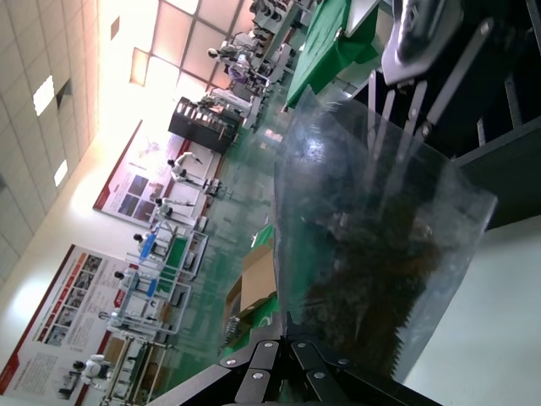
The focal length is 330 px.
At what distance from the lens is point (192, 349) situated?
14.984ft

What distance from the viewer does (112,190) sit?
24.627 feet

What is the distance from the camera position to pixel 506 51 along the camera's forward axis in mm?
168

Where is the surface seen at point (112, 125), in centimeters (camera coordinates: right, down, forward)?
(-377.2, -183.1, 796.4)

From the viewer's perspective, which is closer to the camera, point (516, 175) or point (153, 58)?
point (516, 175)

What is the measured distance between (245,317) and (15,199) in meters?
6.101

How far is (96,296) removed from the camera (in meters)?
6.469

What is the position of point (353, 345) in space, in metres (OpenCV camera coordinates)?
(0.045, 0.076, 0.175)

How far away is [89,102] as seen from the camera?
6.779m

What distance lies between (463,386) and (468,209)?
0.303 metres

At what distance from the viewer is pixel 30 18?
4083 mm

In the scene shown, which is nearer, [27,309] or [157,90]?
[27,309]

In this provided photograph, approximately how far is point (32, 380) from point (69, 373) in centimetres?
56.4

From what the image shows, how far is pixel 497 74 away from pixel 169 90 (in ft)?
29.082

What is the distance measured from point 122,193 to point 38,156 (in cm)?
207.5

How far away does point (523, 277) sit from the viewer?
1.223 ft

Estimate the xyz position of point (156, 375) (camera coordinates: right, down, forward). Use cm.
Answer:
(-192.5, 299.8, 568.1)

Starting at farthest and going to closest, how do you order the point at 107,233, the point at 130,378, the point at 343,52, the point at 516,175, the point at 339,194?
1. the point at 107,233
2. the point at 130,378
3. the point at 343,52
4. the point at 516,175
5. the point at 339,194

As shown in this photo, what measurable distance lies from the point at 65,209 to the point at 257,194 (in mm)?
4933

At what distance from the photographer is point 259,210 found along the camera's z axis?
4.159 m

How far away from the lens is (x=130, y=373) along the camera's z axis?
221.45 inches

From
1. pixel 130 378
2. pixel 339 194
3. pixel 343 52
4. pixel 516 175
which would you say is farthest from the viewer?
pixel 130 378

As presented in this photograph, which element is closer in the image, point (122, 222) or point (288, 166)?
point (288, 166)
